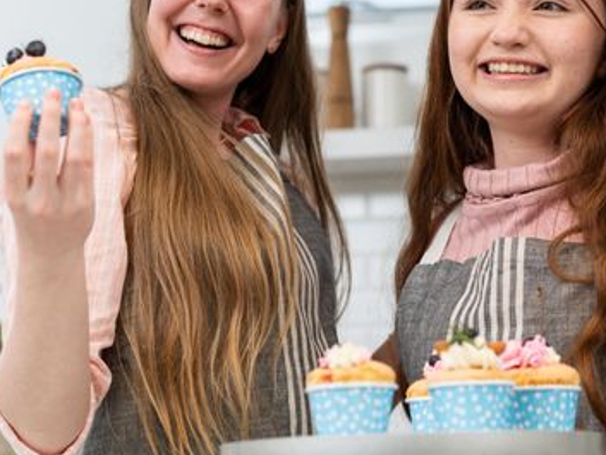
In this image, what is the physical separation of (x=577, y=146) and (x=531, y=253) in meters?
0.18

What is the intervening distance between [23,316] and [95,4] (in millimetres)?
3260

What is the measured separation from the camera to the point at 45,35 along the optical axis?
4.78m

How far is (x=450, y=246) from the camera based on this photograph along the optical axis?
2115mm

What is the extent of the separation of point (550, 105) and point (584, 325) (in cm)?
33

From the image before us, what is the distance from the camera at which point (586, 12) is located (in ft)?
6.62

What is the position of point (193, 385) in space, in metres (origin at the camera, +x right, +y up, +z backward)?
(-0.14, -0.20, -1.92)

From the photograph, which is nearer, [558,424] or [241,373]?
[558,424]

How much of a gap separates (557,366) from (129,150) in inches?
29.0

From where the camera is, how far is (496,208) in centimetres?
203

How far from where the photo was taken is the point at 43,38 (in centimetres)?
476

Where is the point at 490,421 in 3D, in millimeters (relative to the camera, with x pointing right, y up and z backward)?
(193, -201, -1540)

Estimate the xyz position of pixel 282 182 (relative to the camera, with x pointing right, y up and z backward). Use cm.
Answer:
(-3, 7, -225)

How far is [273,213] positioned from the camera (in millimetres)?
2131

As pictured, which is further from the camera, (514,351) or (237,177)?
(237,177)

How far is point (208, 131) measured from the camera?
219cm

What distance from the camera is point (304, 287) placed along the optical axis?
2121 millimetres

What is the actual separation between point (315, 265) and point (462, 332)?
593 mm

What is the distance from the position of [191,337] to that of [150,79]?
46cm

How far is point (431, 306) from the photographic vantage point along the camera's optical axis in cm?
200

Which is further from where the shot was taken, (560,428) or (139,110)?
(139,110)
